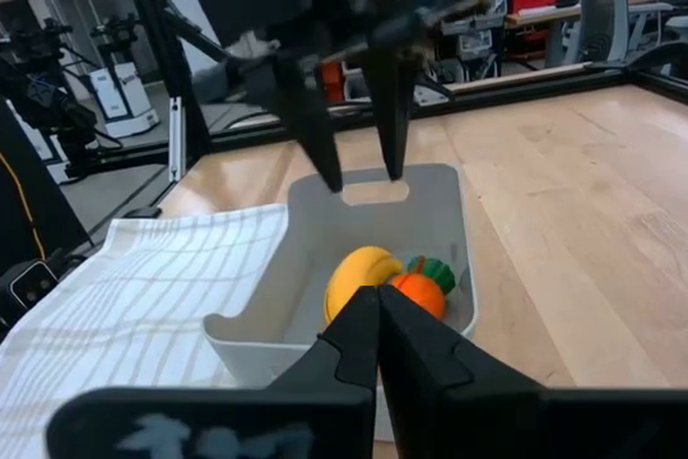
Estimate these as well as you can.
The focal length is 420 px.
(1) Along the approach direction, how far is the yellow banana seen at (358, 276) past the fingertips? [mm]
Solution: It's 176 millimeters.
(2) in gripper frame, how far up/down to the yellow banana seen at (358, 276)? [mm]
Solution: Go 78 millimeters down.
